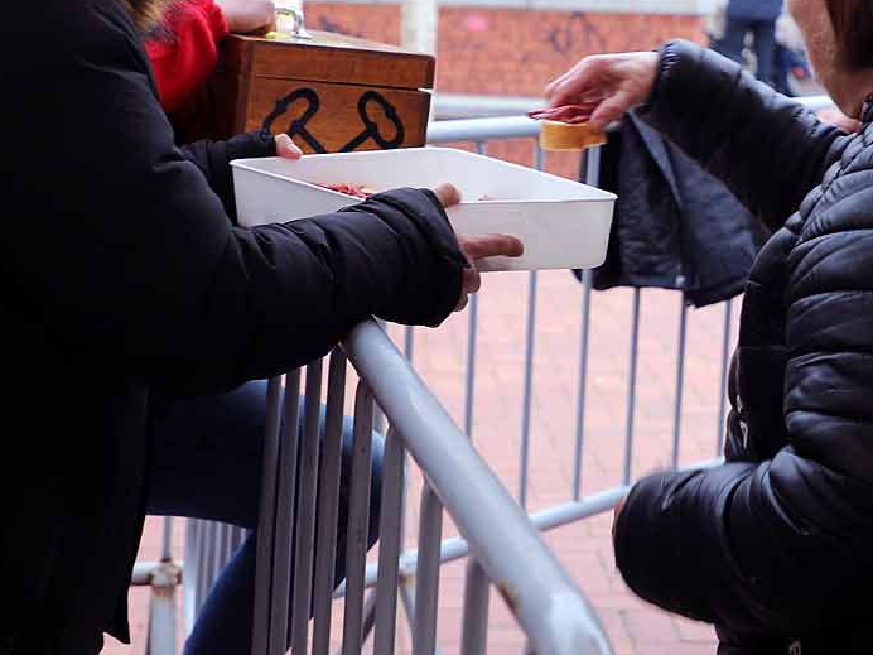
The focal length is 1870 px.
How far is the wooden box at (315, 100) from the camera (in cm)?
270.1
